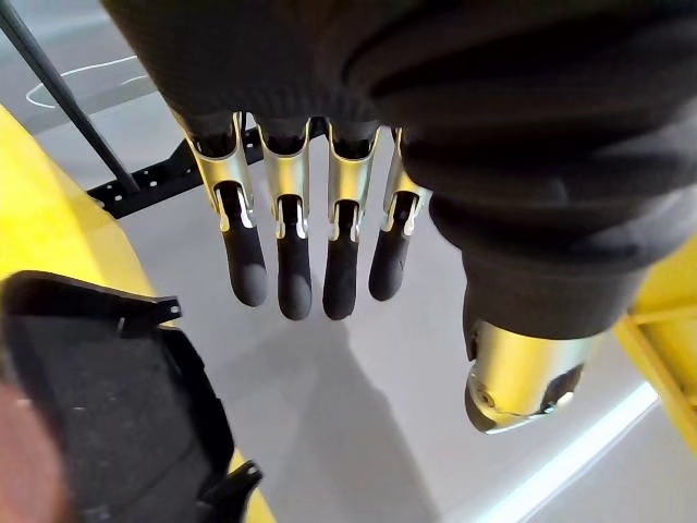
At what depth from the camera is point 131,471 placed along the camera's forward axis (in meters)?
0.161

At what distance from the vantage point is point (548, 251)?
2.59 inches

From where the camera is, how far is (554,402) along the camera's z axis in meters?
0.152

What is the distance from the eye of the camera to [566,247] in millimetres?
66

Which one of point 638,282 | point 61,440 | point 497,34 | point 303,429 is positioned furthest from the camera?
point 303,429

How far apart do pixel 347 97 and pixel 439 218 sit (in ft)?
0.129

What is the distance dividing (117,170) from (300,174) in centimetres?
47.4

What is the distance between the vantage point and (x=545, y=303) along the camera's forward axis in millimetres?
107

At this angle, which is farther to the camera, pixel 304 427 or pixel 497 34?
pixel 304 427

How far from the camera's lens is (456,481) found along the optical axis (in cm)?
74.1

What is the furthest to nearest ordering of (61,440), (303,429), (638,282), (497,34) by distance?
(303,429)
(61,440)
(638,282)
(497,34)

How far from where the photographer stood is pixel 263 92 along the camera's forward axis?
0.065 m

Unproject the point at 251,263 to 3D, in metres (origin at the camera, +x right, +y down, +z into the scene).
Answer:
(-0.042, -0.003, 0.131)

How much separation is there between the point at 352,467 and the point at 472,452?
28.4 centimetres

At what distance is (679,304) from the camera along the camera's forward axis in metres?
0.278

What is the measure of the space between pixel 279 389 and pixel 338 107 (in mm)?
726

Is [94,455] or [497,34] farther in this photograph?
[94,455]

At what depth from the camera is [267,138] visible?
0.420 feet

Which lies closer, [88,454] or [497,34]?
[497,34]

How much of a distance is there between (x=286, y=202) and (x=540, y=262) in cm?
12.0

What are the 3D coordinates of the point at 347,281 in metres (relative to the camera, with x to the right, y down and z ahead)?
(-0.004, 0.005, 0.154)

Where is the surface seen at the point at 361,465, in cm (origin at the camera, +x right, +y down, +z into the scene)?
(0.8, 41.7, 70.8)

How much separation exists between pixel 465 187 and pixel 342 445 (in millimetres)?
758
